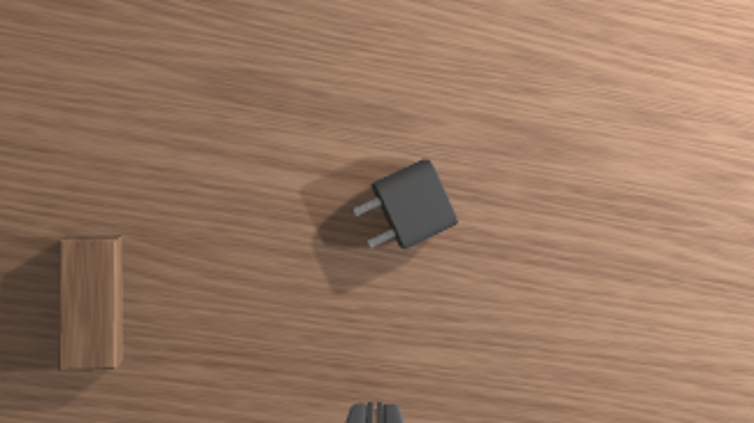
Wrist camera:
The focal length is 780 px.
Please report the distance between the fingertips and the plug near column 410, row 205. Close to 23.6 centimeters.
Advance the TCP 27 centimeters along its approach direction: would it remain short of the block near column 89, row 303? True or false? false
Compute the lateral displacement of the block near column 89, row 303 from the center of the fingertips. It's 14.6 centimeters to the left.
